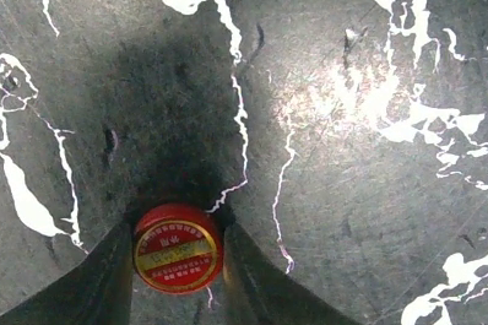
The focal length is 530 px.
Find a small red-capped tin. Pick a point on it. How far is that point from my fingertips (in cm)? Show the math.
Where the fingertips would meet: at (176, 235), depth ≈ 14.9 cm
Small red-capped tin: at (178, 249), depth ≈ 14.2 cm
Forward = object depth - fingertip depth = 14.2 - 14.9 = -0.7 cm
Right of the fingertips ≈ 0.0 cm
Down from the fingertips ≈ 0.3 cm
Distance = sqrt(forward^2 + right^2 + down^2) = sqrt((-0.7)^2 + 0.0^2 + 0.3^2) = 0.8 cm
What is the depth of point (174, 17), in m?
0.128
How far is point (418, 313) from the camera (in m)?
0.162
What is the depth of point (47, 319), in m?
0.081
